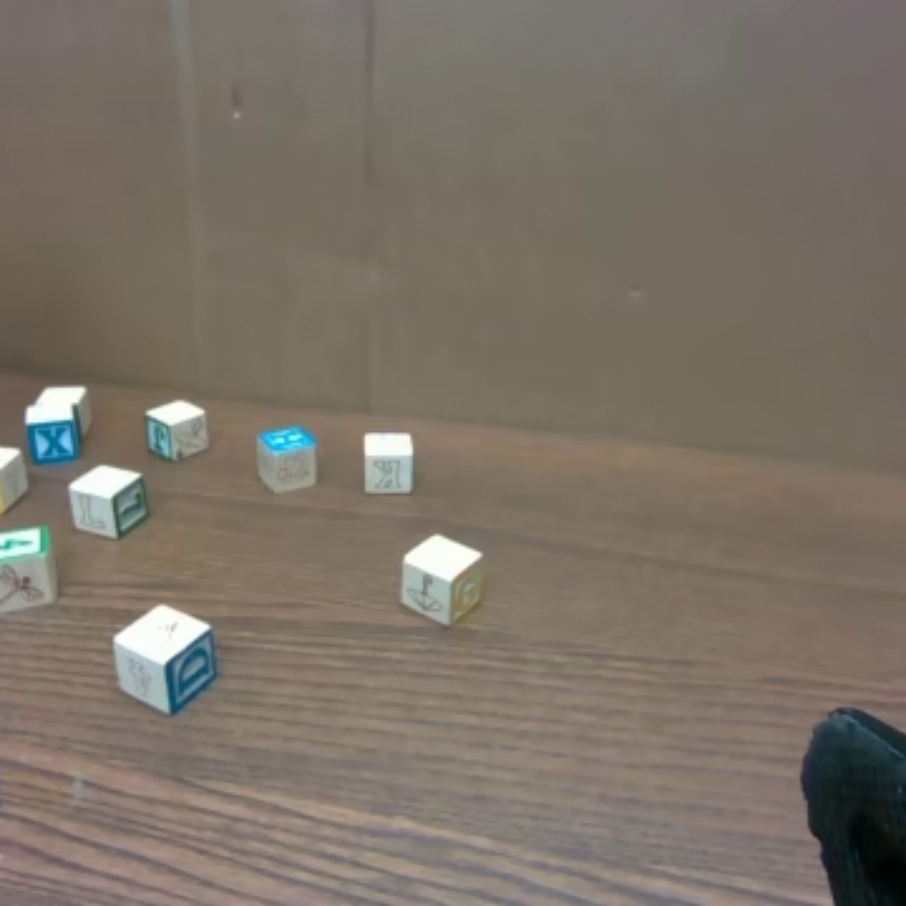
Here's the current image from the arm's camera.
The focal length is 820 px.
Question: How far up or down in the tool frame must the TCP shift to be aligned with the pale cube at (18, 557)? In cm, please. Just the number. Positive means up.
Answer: -14.4

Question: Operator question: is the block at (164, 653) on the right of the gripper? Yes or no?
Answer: No

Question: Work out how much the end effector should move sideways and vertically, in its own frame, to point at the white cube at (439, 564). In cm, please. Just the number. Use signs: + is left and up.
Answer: [-0.9, -15.0]

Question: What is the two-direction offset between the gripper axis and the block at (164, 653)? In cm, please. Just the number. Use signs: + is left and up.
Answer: [10.7, -14.8]

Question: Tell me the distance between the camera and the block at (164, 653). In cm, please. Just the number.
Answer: 34.1

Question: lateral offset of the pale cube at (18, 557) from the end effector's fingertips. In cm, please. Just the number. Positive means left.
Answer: 19.9

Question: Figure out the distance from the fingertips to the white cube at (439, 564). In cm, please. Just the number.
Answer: 31.2

